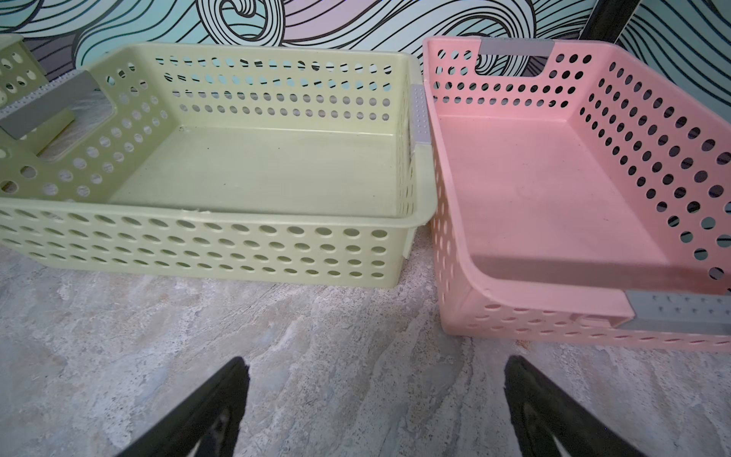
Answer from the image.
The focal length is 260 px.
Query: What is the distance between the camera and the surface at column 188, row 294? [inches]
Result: 7.4 in
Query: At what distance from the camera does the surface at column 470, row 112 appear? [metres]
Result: 0.331 m
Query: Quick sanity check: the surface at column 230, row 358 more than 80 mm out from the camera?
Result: Yep
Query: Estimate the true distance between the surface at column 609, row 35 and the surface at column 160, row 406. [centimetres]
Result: 56.7 cm
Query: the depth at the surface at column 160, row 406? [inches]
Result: 5.8 in
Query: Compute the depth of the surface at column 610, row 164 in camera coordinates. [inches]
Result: 10.6 in
